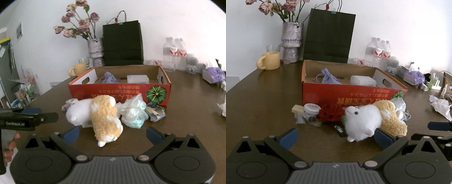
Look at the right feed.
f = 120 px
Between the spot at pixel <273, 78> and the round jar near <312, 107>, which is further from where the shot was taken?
The spot at pixel <273, 78> is the farther one.

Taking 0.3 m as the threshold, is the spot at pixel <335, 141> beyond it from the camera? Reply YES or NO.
NO

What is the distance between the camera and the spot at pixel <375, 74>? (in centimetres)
Looks like 55.1 cm.

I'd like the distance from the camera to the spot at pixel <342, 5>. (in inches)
24.6 in from the camera.

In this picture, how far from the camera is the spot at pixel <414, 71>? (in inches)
27.0 in from the camera.

